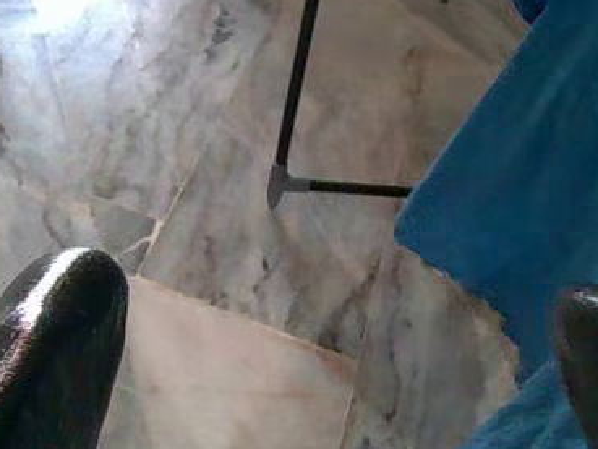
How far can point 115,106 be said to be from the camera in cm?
101.7

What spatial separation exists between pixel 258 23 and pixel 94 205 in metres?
0.529

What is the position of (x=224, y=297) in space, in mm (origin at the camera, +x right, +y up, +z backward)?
(-99, -98, -868)

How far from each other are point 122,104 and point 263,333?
432mm

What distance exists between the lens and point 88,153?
3.108ft

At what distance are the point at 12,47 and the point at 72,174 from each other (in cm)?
26.4

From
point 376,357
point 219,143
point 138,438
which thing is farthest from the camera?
point 219,143

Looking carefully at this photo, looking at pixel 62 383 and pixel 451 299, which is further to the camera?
pixel 451 299

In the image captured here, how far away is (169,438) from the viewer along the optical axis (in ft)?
2.417

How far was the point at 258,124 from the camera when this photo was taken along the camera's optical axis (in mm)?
1082

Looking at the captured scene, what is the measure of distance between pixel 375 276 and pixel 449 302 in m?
0.120

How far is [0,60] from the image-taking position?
1.003m

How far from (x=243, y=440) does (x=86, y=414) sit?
71.8 centimetres

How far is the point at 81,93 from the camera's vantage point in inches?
39.88

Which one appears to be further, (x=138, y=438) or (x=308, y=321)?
(x=308, y=321)

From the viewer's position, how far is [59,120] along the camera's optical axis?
968mm

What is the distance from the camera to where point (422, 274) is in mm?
994

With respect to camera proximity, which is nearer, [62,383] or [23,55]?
[62,383]

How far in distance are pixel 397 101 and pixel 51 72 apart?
600 millimetres

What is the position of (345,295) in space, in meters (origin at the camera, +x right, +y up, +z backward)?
(0.066, -0.102, -0.927)

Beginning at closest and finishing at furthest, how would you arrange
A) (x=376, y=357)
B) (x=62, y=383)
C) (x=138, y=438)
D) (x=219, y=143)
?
(x=62, y=383) → (x=138, y=438) → (x=376, y=357) → (x=219, y=143)

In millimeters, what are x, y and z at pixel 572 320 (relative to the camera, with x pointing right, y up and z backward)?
(39, -14, -93)

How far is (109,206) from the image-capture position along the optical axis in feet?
2.962
